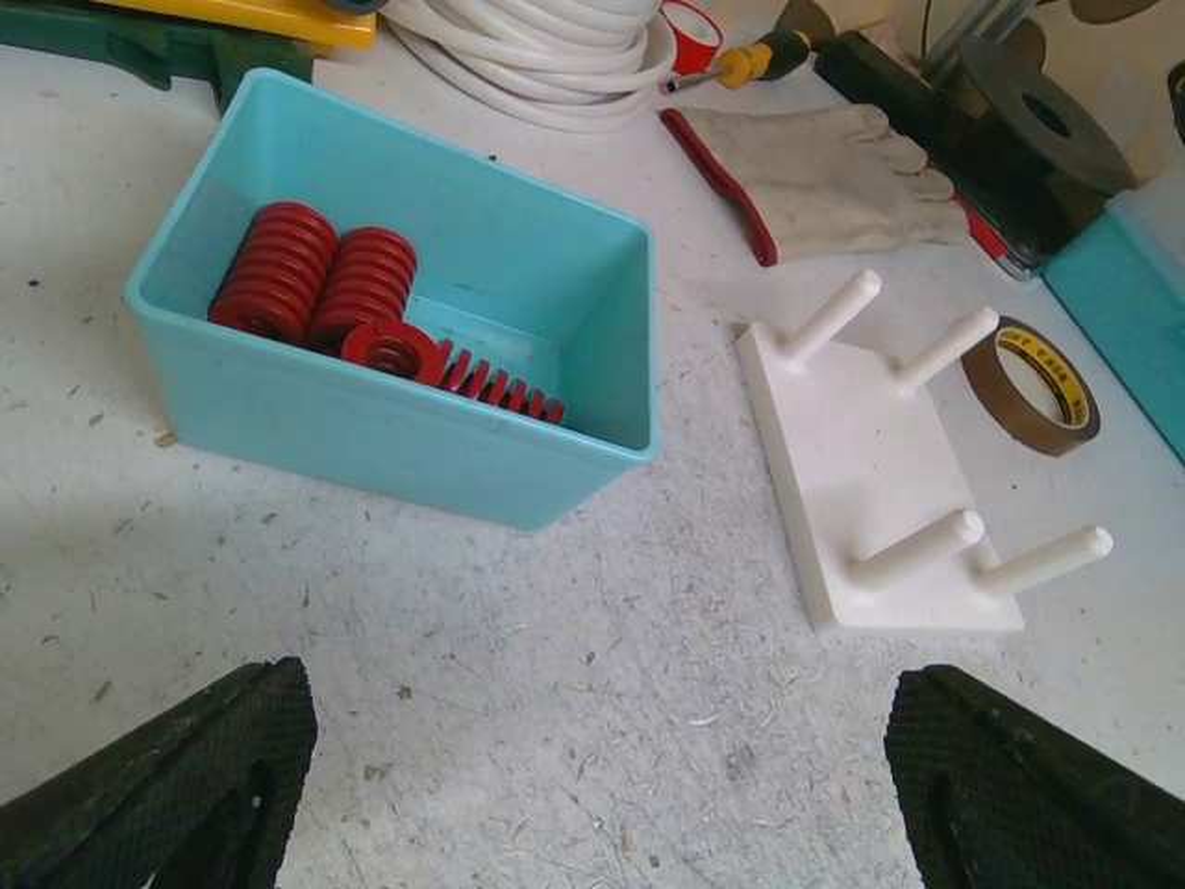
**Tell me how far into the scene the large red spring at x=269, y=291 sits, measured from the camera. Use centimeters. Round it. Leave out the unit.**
23

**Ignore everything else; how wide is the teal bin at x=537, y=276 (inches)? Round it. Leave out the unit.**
6

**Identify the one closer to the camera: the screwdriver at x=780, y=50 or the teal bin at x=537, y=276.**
teal bin

